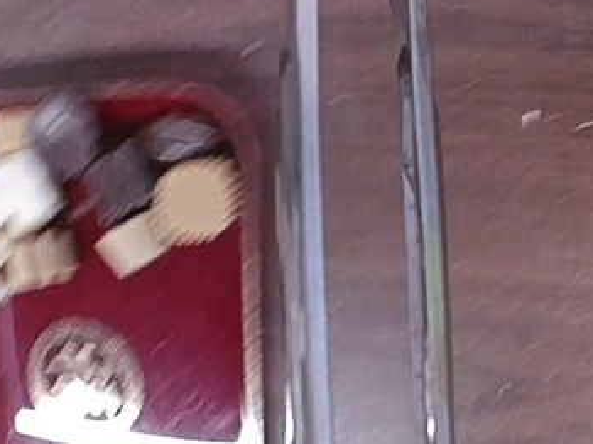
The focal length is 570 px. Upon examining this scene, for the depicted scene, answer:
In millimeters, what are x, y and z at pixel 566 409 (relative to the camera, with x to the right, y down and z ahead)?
(111, 77, 209)

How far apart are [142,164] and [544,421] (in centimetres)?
18.8

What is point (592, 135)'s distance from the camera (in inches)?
7.71

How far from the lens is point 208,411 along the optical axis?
0.742 feet

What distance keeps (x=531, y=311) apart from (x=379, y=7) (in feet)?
0.425

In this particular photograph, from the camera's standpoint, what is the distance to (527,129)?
19.9cm

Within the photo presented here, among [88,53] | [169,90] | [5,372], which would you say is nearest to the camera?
[169,90]

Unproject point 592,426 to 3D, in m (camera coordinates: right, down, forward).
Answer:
(0.124, 0.086, 0.209)

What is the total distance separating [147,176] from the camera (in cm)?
20.2

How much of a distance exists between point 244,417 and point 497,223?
4.99 inches

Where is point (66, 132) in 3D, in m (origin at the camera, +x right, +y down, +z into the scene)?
(-0.083, -0.033, 0.194)

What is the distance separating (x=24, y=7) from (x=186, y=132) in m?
0.102

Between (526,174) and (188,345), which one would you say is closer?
(526,174)

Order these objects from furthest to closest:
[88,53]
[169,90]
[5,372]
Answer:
[5,372] → [88,53] → [169,90]

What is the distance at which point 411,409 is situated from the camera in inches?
8.55

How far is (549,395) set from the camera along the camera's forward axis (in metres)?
0.210

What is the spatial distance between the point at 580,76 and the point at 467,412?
0.461ft

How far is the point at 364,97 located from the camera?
0.206 metres

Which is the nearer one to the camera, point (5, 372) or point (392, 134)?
point (392, 134)

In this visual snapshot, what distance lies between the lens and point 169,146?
0.660ft

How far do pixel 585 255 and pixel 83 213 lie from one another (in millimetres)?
199

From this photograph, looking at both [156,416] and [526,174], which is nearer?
[526,174]

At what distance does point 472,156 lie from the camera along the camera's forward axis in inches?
8.00
